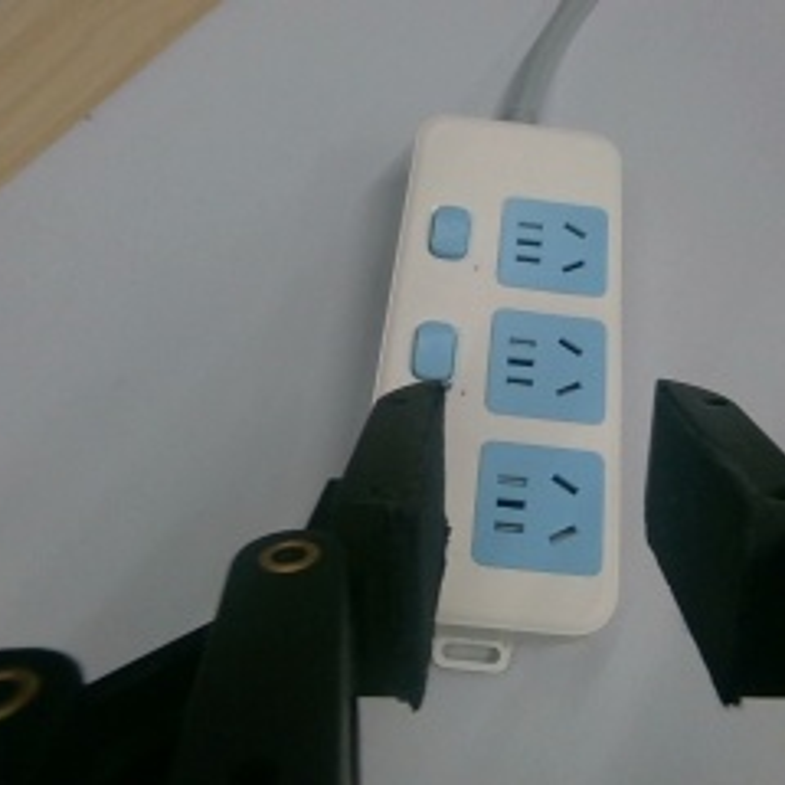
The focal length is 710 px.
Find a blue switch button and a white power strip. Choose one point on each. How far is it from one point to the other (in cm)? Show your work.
Blue switch button: at (446, 243), depth ≈ 21.8 cm
White power strip: at (502, 328), depth ≈ 20.9 cm
Difference in the image plane ≈ 3.2 cm
Depth difference = 21.8 − 20.9 = 0.9 cm
Straight-line distance = √(difference in the image plane² + depth difference²) = √(3.2² + 0.9²) = 3.3 cm
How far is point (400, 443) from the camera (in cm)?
8.9
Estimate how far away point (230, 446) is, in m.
0.218
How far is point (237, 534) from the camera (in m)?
0.208
